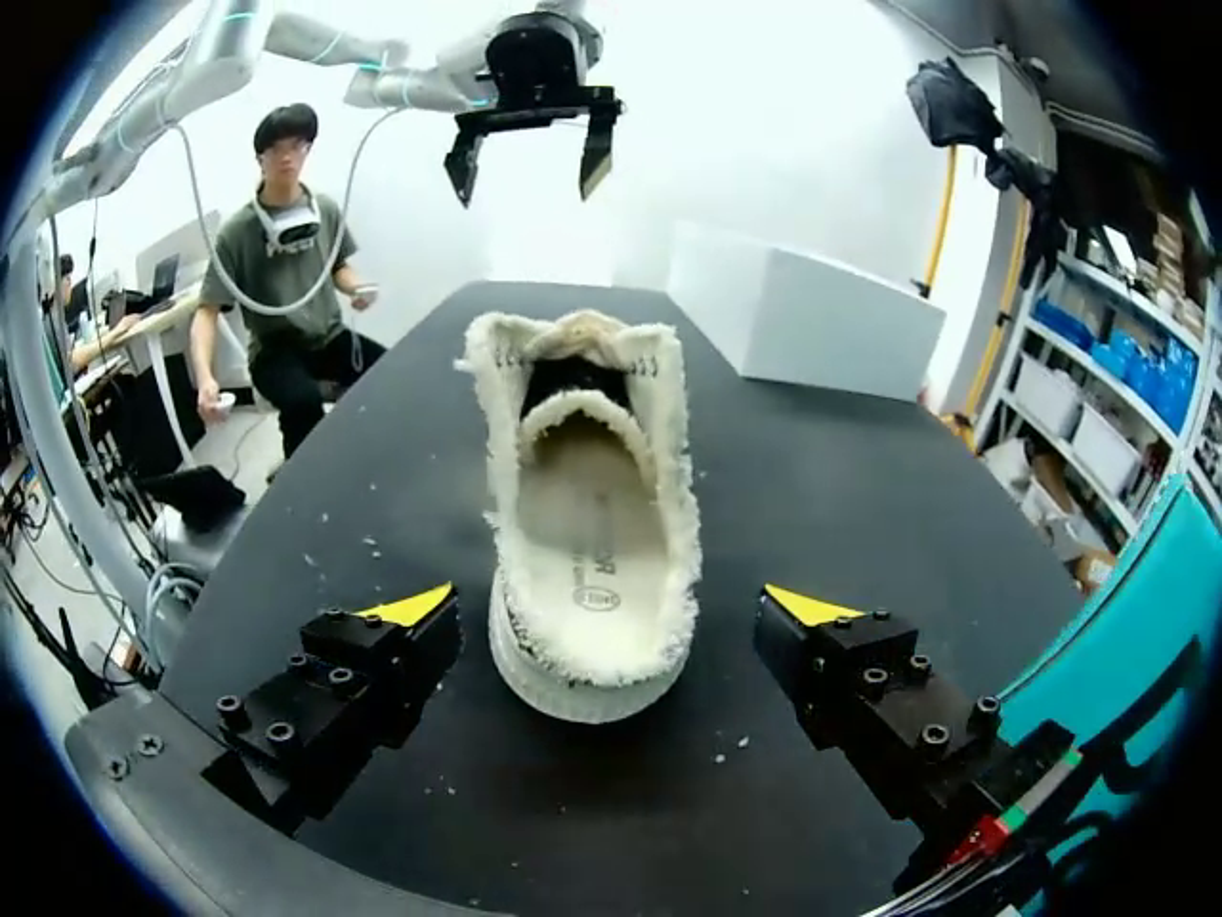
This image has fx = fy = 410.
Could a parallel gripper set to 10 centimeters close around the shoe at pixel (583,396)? Yes
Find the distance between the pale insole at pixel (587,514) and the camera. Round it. About 17 centimeters
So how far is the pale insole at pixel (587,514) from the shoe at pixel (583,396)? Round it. About 5 centimeters
